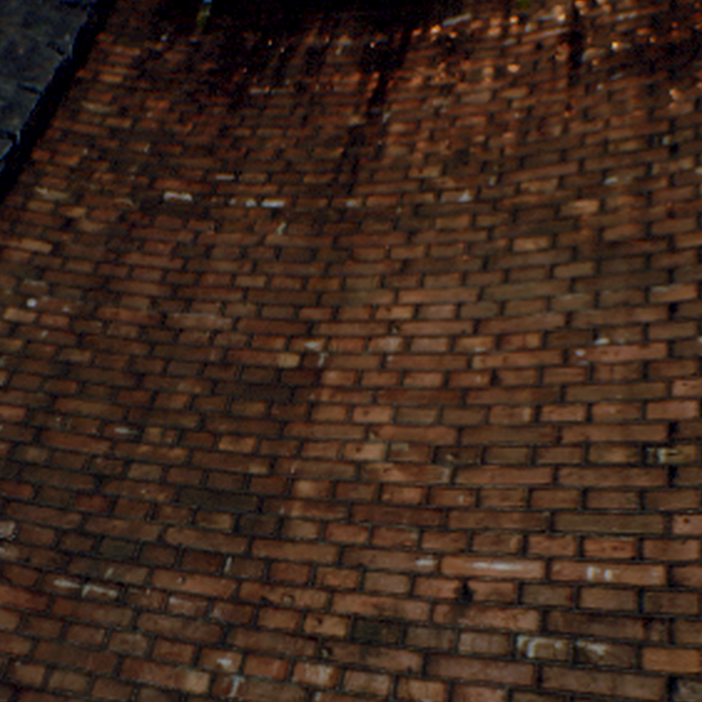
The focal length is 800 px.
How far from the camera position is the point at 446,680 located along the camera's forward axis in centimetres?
245

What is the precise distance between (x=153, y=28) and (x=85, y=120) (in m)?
0.93

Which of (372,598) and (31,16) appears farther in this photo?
(31,16)

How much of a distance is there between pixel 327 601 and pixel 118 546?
0.87m

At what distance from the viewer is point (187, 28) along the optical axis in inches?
209

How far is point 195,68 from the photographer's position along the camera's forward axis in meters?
5.03

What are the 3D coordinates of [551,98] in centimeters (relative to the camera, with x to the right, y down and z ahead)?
(92, -116, 435)

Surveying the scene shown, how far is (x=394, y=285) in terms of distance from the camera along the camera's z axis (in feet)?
12.2

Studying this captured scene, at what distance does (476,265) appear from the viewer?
12.1 ft

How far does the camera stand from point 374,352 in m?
3.47

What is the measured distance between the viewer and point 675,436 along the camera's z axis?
2.86 meters

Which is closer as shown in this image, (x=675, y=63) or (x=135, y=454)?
(x=135, y=454)

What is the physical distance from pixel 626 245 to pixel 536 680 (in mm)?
1878

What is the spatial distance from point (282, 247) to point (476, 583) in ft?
6.52

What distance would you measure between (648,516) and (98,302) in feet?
8.42

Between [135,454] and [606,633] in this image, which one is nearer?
[606,633]

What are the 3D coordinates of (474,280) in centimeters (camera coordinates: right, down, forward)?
(50, -27, 364)

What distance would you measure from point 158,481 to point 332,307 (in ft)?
3.70

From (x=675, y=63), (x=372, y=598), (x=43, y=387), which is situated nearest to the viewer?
(x=372, y=598)

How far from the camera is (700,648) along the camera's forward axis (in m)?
2.34

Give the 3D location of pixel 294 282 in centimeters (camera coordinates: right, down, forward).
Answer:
(-28, -29, 383)

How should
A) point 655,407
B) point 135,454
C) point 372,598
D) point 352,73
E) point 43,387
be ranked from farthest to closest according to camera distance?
point 352,73
point 43,387
point 135,454
point 655,407
point 372,598

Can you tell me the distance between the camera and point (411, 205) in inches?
160
